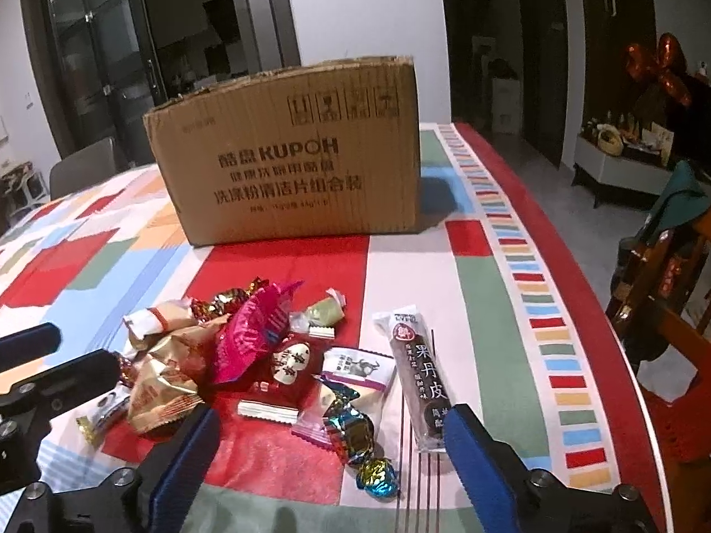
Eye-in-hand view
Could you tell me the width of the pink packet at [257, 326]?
1.2 inches.
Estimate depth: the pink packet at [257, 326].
7.4 inches.
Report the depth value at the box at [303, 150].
9.9 inches.
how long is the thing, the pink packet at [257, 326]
3.2 inches.
